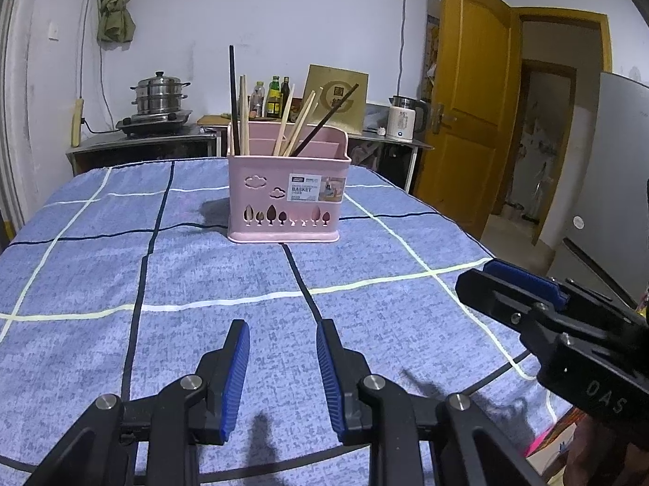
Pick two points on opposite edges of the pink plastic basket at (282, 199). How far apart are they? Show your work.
Physical size ~ 13.9 cm
Edges: (229, 182), (344, 183)
Apparent size = sqrt((344 - 229)**2 + (183 - 182)**2) = 115 px
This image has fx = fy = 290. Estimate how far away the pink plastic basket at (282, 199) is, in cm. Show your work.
Depth = focal length * physical size / apparent size = 290 * 13.9 / 115 = 35.1 cm
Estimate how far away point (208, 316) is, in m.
0.243
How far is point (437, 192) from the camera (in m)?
1.578
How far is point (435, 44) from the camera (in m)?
1.365
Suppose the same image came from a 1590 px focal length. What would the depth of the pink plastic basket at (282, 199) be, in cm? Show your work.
Depth = focal length * physical size / apparent size = 1590 * 13.9 / 115 = 192.2 cm
